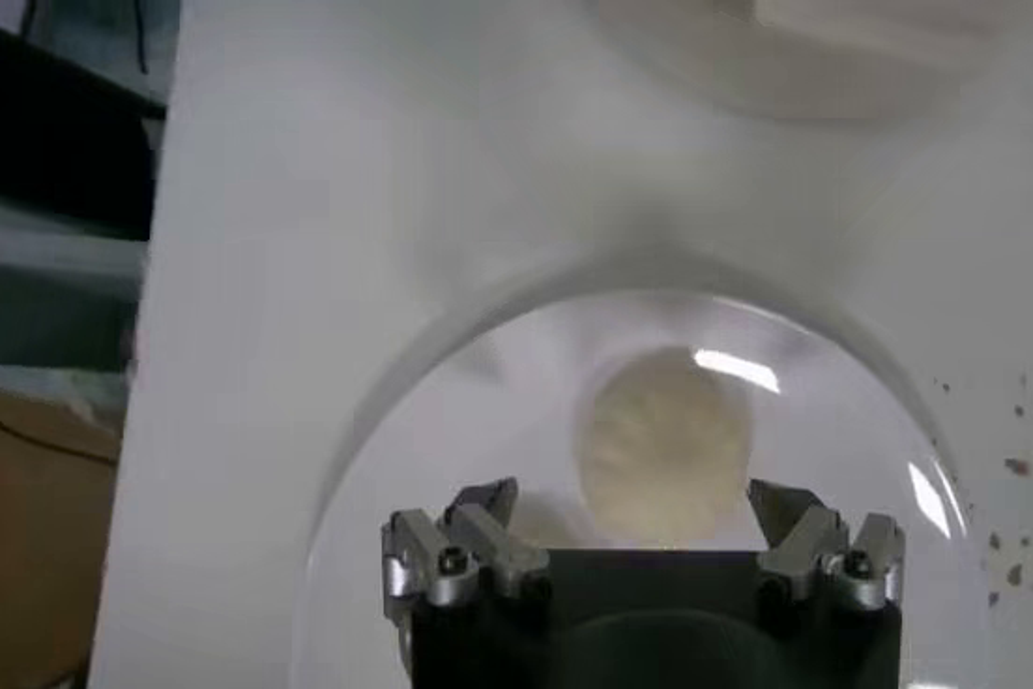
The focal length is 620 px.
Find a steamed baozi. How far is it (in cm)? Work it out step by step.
Position in the image: (665, 448)
Opposite edges: (583, 433), (748, 457)
Size in the image = √((748 − 583)² + (457 − 433)²) = 167 px
Physical size ≈ 8.1 cm
Depth = focal length × physical size / size in the image = 620 × 8.1 / 167 = 30.1 cm
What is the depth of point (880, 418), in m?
0.301
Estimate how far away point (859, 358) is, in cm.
31.9
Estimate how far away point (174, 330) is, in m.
0.282
